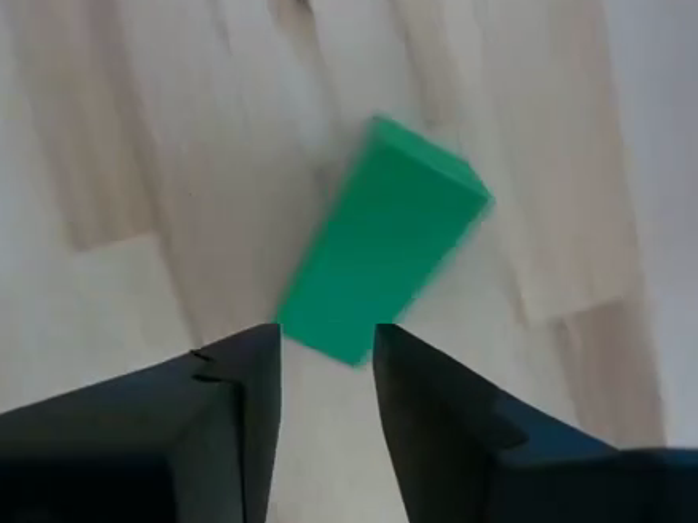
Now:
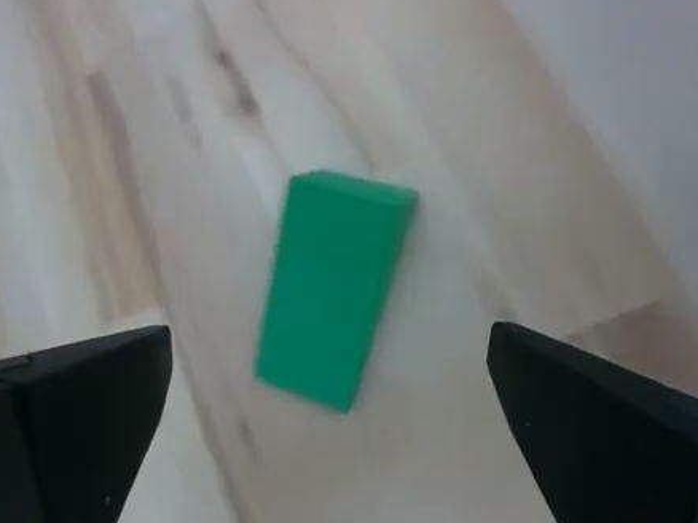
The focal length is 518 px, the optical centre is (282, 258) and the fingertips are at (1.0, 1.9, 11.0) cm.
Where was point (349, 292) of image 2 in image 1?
[404, 267]
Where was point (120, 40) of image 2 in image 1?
out of view
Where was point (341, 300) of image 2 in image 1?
[393, 273]
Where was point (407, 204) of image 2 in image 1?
[486, 196]
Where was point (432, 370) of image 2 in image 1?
[441, 334]
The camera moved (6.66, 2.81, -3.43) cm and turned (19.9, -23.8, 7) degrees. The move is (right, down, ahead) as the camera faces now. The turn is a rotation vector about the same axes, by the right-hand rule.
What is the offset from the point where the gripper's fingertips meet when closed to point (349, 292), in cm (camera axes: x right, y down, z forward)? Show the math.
Same point in image 1: (404, 267)
Lens distortion: small
With the camera's turn undone = (404, 267) rotated by (-19.9, 23.8, -7) degrees = (710, 446)
Disparity in x = 710 - 349 = 361 px
Pixels from centre = 710 - 282 = 428 px
Depth = (focal length * move right - pixels from centre * move ahead) / disparity = (518 * 6.66 - 428 * (-3.43)) / 361 = (3449.88 - (-1468.04)) / 361 = 4917.92 / 361 = 13.6 cm
Right of the camera = (x - centre x) * depth / focal length = (349 - 282) * 13.6 / 518 = 1.8 cm
Down from the camera = (y - centre y) * depth / focal length = (292 - 258) * 13.6 / 518 = 0.9 cm
Offset = (right, down, depth) - fingertips = (1.8, 0.9, 13.6) - (1.0, 1.9, 11.0) = (0.8, -1.0, 2.6) cm
Would the fingertips close on that exact spot? no
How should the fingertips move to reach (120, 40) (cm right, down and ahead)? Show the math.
Same point in image 1: out of view, so can't triangulate
Estimated depth: about 19.0 cm
Right of the camera = (x - centre x) * depth / focal length = (120 - 282) * 19.0 / 518 = -5.9 cm
Down from the camera = (y - centre y) * depth / focal length = (40 - 258) * 19.0 / 518 = -8.0 cm
Offset = (right, down, depth) - fingertips = (-5.9, -8.0, 19.0) - (1.0, 1.9, 11.0) = (-6.9, -9.9, 8.0) cm
Would the fingertips close on that exact spot? no
